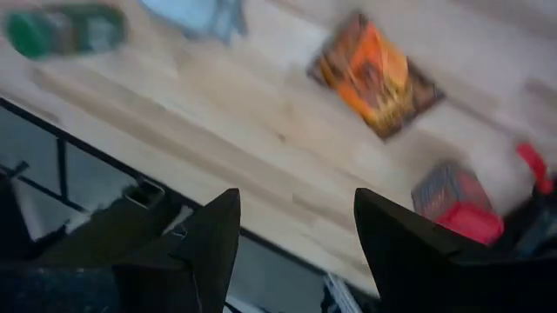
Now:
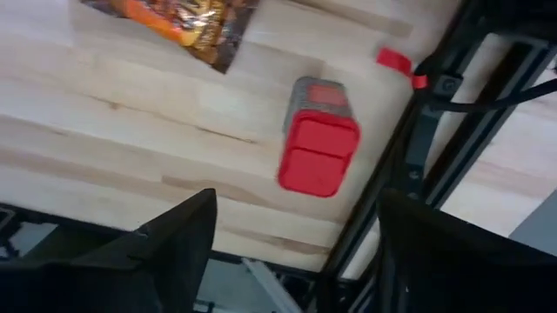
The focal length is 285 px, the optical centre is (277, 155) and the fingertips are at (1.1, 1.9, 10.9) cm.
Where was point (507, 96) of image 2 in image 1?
out of view
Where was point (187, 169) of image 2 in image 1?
[316, 196]
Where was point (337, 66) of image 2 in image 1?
[476, 158]
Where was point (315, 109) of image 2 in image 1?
[470, 200]
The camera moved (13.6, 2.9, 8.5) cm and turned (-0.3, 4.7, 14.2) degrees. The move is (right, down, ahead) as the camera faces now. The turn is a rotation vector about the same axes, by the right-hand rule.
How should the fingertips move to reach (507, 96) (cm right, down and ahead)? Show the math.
Match in image 1: out of view, so can't triangulate
Depth ~ 21.3 cm
Right of the camera ~ 17.5 cm
Down from the camera ~ -4.4 cm
Offset = (right, down, depth) - fingertips = (17.5, -4.4, 21.3) - (1.1, 1.9, 10.9) = (16.4, -6.3, 10.4) cm
If I closed now, would that point be between the fingertips? no
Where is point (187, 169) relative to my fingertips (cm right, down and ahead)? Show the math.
Match in image 1: (316, 196)
Lens distortion: small
With the camera's turn undone = (316, 196) rotated by (0.3, -4.7, -14.2) degrees = (301, 186)
Parallax in x = 301 - 187 = 114 px
Pixels from centre = 301 - 277 = 24 px
Depth = (focal length * move right - pixels from centre * move ahead) / parallax = (285 * 13.6 - 24 * 8.5) / 114 = (3876 - 204) / 114 = 3672 / 114 = 32.2 cm
Right of the camera = (x - centre x) * depth / focal length = (187 - 277) * 32.2 / 285 = -10.2 cm
Down from the camera = (y - centre y) * depth / focal length = (169 - 155) * 32.2 / 285 = 1.6 cm
Offset = (right, down, depth) - fingertips = (-10.2, 1.6, 32.2) - (1.1, 1.9, 10.9) = (-11.3, -0.3, 21.3) cm
If I closed now, would that point be between the fingertips? no
